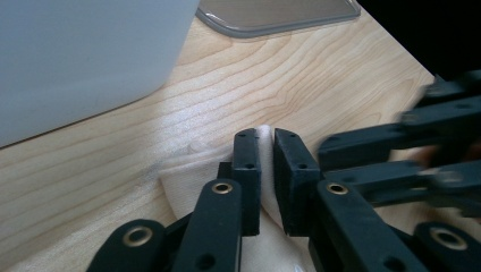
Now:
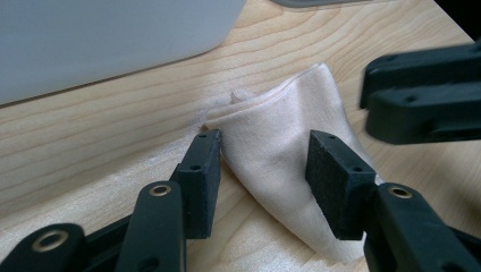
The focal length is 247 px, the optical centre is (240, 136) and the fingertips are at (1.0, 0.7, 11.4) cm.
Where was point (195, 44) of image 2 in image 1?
[128, 93]
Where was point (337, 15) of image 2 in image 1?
[288, 42]
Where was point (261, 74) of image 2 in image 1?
[209, 113]
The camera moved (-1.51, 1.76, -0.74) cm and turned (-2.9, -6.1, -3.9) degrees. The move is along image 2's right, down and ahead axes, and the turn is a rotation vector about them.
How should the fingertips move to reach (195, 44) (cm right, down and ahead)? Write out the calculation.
Match in image 1: (128, 93)
Lens distortion: small
Corrected for the turn = (128, 93) rotated by (2.9, 6.1, 3.9) degrees = (161, 76)
Shift in x = 161 − 195 = -34 px
Pixels from centre = 161 − 240 = -79 px
Depth = (focal length × move right − pixels from centre × move ahead) ÷ shift = (247 × (-1.51) − (-79) × (-0.74)) ÷ (-34) = (-372.97 − 58.46) ÷ (-34) = -431.43 ÷ (-34) = 12.7 cm
Right of the camera = (x − centre x) × depth ÷ focal length = (195 − 240) × 12.7 ÷ 247 = -2.3 cm
Down from the camera = (y − centre y) × depth ÷ focal length = (44 − 136) × 12.7 ÷ 247 = -4.7 cm
Offset = (right, down, depth) − fingertips = (-2.3, -4.7, 12.7) − (1.0, 0.7, 11.4) = (-3.3, -5.4, 1.3) cm
Between the fingers? no
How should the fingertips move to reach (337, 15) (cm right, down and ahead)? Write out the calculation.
Match in image 1: (288, 42)
Lens distortion: small, but there's too little parallax to triangulate reliably
Depth ≈ 23.4 cm
Right of the camera = (x − centre x) × depth ÷ focal length = (337 − 240) × 23.4 ÷ 247 = 9.2 cm
Down from the camera = (y − centre y) × depth ÷ focal length = (15 − 136) × 23.4 ÷ 247 = -11.5 cm
Offset = (right, down, depth) − fingertips = (9.2, -11.5, 23.4) − (1.0, 0.7, 11.4) = (8.2, -12.2, 12.0) cm
Between the fingers? no
